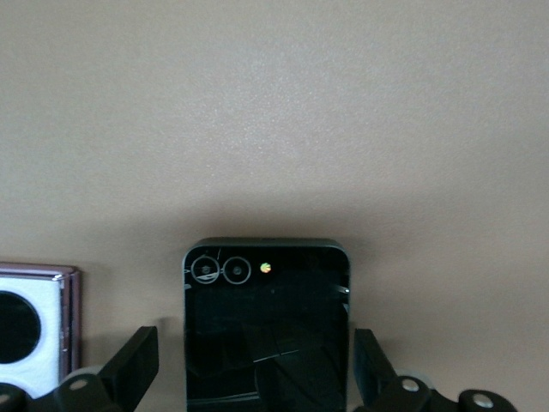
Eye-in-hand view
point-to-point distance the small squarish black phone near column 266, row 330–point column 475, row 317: 10.1 centimeters.
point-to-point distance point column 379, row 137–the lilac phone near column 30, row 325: 17.3 centimeters.
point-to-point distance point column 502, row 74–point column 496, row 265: 8.7 centimeters.
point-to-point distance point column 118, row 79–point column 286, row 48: 7.5 centimeters.
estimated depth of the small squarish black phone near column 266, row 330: 14.0 centimeters.
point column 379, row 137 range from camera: 14.9 centimeters.
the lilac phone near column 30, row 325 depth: 14.2 centimeters.
